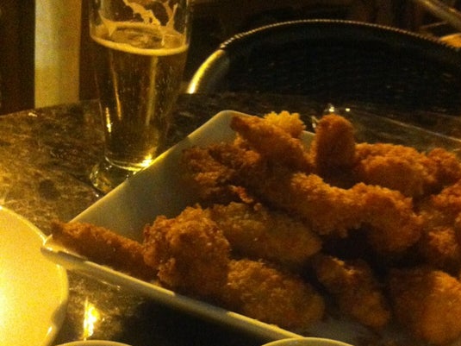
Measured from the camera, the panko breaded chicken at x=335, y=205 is 63.7 cm away.
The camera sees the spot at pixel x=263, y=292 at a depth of 61.0 cm.
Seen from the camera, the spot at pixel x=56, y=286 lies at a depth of 60.3 cm.
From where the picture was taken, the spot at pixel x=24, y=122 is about 86.3 cm away.
